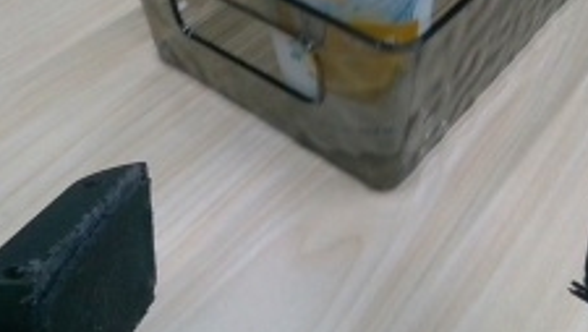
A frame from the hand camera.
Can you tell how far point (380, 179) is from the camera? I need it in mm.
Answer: 230 mm from the camera.
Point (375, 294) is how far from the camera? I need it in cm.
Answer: It's about 20.6 cm away.
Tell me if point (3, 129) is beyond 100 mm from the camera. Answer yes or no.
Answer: Yes
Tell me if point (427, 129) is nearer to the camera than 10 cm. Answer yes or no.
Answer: No
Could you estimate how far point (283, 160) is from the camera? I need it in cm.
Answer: Roughly 24.8 cm.
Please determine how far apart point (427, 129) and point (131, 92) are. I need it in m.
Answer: Estimated: 0.147 m.
